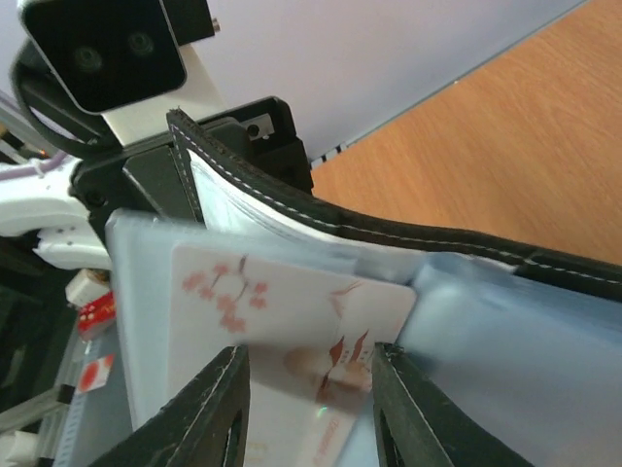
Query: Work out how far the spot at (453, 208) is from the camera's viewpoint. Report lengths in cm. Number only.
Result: 43.7
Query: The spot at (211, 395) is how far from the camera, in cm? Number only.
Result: 6.9
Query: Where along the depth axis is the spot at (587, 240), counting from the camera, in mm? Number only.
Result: 338
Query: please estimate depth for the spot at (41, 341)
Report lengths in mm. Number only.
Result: 2900
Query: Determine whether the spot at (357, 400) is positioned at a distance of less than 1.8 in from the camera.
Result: No.
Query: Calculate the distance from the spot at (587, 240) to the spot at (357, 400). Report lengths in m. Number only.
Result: 0.336
